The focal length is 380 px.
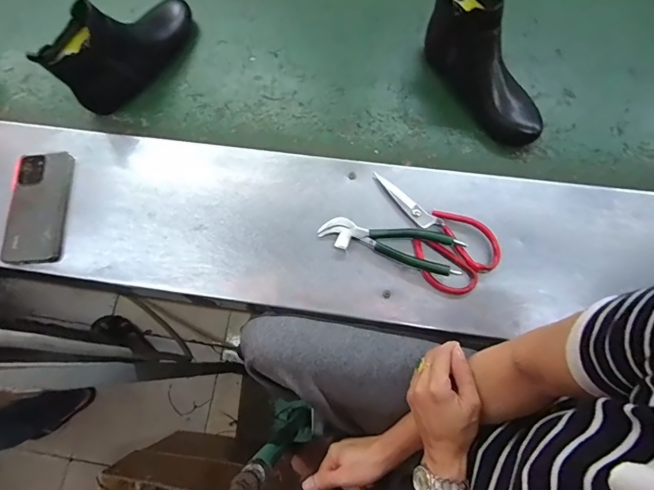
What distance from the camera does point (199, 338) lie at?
1280mm

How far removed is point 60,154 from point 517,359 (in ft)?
2.247

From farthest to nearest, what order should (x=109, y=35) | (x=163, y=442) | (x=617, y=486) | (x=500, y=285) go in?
(x=163, y=442) → (x=109, y=35) → (x=500, y=285) → (x=617, y=486)

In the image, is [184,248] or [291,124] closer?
[184,248]

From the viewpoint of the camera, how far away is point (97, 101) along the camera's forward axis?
2.036 ft

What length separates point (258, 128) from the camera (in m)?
0.625

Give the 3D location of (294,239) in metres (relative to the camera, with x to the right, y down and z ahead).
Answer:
(-0.047, -0.009, 0.544)

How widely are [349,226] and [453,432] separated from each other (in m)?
0.277

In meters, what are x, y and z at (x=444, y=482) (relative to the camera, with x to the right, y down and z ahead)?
(0.121, 0.246, 0.392)

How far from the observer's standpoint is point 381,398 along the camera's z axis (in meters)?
0.492

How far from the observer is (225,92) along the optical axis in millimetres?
653

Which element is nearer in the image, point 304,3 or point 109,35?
point 109,35

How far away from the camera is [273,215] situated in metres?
0.552

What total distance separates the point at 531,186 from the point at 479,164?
0.268 ft

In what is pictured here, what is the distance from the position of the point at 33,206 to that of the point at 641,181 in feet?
2.917

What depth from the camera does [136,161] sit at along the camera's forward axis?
58.2 cm

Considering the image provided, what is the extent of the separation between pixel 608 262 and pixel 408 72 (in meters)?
0.421

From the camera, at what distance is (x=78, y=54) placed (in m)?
0.547

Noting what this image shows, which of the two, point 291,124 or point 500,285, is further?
point 291,124

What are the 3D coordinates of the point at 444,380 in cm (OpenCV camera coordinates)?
(12.9, 14.9, 41.7)

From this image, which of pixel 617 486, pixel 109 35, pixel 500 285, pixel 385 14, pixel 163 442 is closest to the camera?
pixel 617 486

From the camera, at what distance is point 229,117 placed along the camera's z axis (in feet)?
2.085

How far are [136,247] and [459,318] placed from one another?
46.0cm
